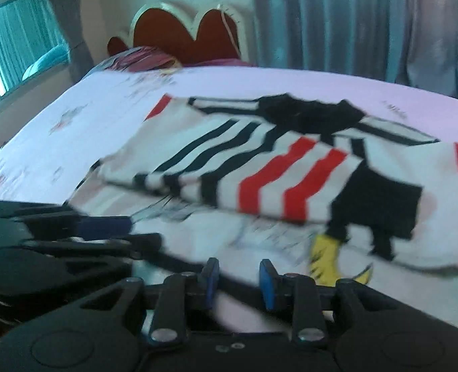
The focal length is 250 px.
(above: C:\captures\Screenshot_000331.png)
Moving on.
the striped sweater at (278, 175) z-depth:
23.3 cm.
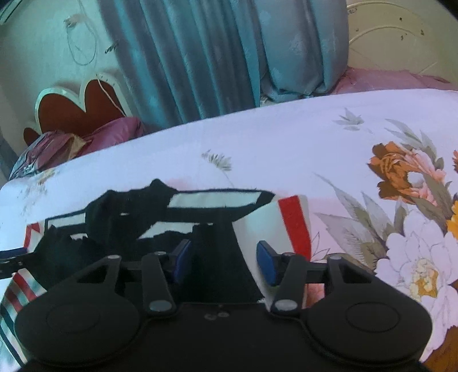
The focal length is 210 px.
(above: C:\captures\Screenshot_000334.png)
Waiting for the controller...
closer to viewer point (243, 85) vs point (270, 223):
Point (270, 223).
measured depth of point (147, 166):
33.4 cm.
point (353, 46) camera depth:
93.3 cm.
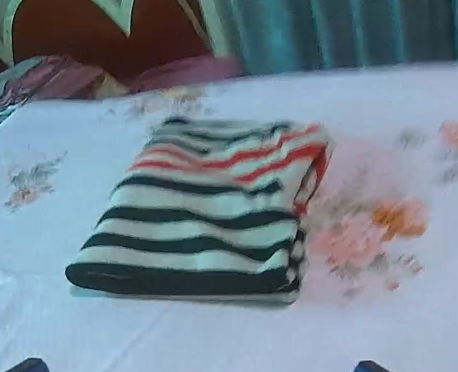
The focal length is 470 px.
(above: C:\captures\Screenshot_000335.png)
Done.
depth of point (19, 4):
186.2 cm.
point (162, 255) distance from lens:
40.2 cm.
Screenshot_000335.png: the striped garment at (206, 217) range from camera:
43.7 cm.
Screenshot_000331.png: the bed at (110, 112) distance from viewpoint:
47.2 cm.
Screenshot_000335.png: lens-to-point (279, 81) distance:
73.6 cm.
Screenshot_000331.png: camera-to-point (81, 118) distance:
48.8 cm.
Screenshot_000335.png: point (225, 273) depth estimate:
36.6 cm.
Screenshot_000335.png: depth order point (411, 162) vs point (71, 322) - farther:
Point (411, 162).
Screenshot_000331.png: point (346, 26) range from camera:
106.3 cm.
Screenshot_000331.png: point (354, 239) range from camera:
16.9 cm.
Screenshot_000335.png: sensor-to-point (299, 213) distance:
42.7 cm.
